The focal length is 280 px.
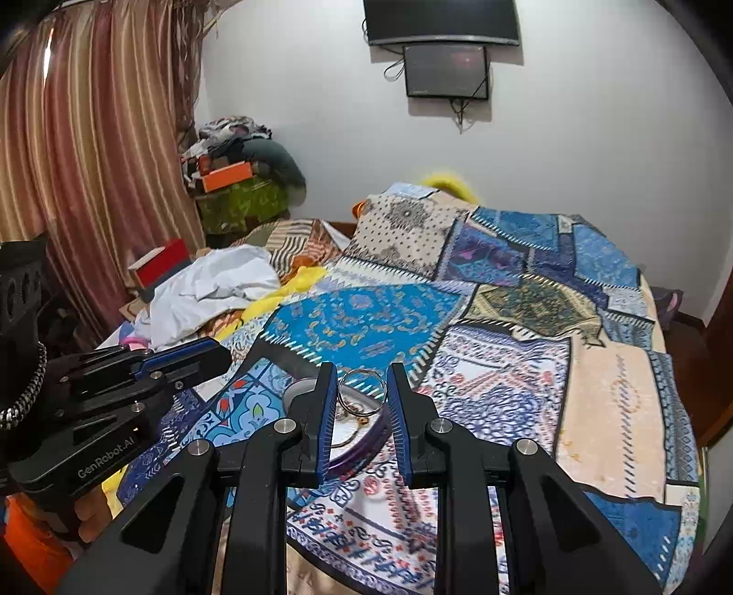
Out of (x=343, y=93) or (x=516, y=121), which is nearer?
(x=516, y=121)

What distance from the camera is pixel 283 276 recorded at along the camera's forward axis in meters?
0.955

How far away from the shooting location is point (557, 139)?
3.021 feet

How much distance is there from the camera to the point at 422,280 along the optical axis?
0.570 metres

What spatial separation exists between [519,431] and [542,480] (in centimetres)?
18.0

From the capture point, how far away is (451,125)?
44.75 inches

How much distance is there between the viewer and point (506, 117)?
98.5 cm

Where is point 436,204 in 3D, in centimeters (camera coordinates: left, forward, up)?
(-19.9, 66.6, 24.9)

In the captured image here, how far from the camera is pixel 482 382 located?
275 mm

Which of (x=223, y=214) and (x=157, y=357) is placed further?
(x=223, y=214)

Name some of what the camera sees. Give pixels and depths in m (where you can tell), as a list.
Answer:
- silver ring-shaped bangle [362,387]
- red box [161,266]: 0.976 m
- patchwork bedspread [504,366]: 0.290 m
- striped curtain [92,160]

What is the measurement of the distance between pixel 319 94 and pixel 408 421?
1737 mm

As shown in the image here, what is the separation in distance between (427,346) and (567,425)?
192mm

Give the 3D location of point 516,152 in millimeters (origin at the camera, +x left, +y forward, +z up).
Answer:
(-770, 1071, 729)

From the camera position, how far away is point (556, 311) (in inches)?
15.23

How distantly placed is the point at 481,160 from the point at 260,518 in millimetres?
1503

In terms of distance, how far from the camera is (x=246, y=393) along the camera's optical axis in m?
0.303

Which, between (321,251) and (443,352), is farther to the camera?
(321,251)
